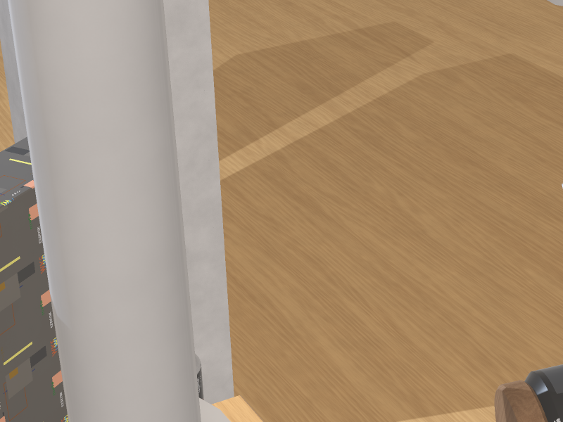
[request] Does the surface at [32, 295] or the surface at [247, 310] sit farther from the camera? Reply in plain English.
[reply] the surface at [247, 310]
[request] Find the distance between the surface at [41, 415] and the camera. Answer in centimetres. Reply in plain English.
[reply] About 91.2 cm.
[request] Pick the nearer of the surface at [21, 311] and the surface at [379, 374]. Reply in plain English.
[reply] The surface at [21, 311] is closest.
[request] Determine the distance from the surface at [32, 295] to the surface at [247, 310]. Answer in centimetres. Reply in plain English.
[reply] 164.3 cm or so.
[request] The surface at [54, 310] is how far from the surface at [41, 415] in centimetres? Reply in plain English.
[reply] About 15.8 cm, straight-line.
